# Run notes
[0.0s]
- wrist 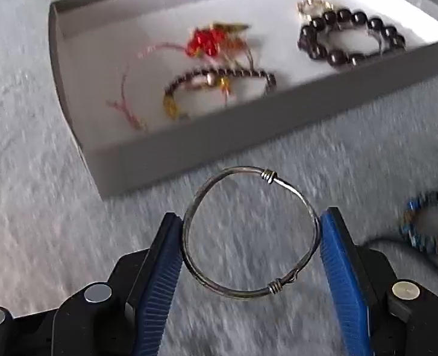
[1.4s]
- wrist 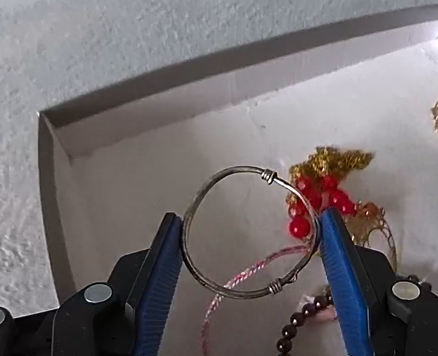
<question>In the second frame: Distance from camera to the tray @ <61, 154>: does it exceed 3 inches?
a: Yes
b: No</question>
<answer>a</answer>
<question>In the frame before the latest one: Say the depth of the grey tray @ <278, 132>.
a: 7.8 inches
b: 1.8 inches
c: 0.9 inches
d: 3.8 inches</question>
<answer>a</answer>
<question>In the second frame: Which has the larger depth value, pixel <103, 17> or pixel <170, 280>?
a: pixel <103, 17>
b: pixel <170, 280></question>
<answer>a</answer>
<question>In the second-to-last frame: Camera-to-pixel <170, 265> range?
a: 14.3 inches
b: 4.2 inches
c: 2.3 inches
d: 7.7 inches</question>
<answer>b</answer>
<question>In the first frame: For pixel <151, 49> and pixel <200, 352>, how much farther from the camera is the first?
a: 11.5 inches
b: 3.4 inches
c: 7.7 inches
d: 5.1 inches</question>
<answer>d</answer>
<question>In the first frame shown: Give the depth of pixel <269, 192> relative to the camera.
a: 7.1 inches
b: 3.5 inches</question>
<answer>a</answer>
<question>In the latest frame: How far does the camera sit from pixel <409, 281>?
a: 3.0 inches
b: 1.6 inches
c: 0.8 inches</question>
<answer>a</answer>
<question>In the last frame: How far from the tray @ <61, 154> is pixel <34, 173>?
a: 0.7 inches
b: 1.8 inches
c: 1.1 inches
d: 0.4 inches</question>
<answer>c</answer>
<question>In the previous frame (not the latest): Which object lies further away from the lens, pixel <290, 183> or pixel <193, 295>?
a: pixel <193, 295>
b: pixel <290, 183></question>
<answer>b</answer>
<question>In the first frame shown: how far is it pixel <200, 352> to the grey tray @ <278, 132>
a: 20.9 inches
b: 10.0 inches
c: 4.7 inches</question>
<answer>c</answer>
